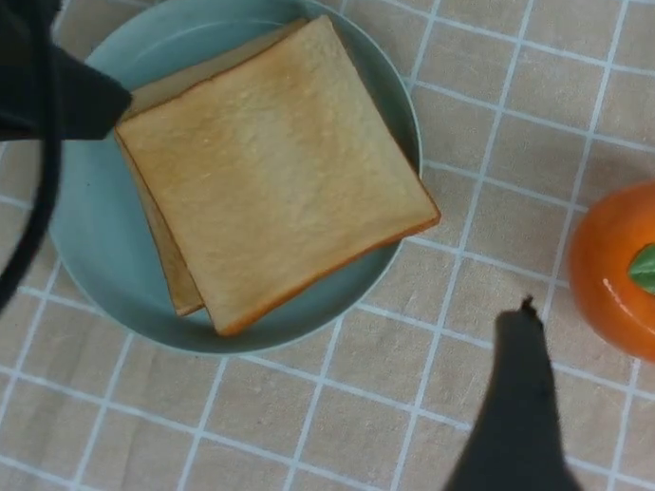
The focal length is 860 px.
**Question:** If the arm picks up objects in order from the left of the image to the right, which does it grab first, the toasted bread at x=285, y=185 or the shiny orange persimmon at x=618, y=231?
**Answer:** The toasted bread

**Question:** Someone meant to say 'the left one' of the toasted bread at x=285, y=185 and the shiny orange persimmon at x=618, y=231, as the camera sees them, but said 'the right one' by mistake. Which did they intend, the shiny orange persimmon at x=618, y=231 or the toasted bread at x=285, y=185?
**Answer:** The toasted bread

